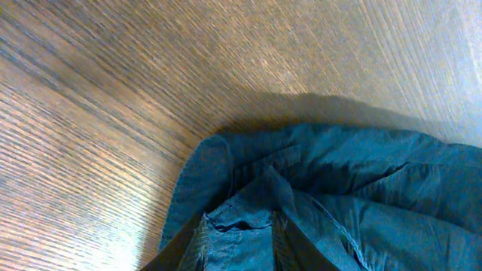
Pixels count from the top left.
The lateral shift required before the jaws line up with the cloth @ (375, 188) is 123 millimeters to the right.
